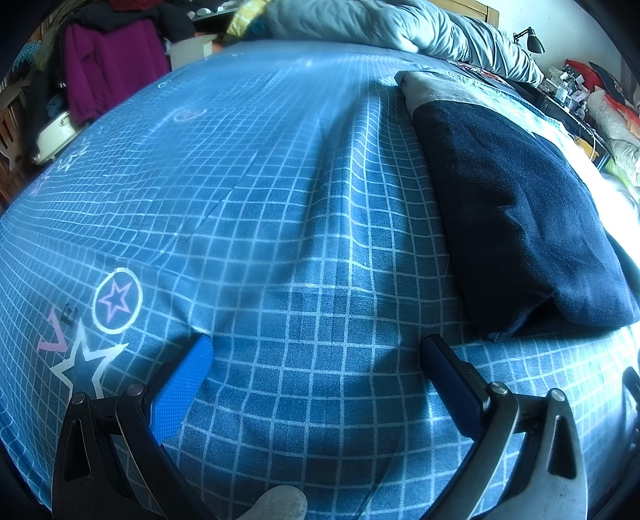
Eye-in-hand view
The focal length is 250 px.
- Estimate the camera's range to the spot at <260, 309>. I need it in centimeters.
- 11.6 centimeters.
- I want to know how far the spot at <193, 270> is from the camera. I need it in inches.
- 5.0 inches.
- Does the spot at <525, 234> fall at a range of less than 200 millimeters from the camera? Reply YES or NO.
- YES.
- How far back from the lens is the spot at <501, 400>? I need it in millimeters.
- 55 millimeters.
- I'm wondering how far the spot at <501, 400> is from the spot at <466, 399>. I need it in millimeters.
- 13 millimeters.
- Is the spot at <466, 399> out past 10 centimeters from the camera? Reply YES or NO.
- NO.
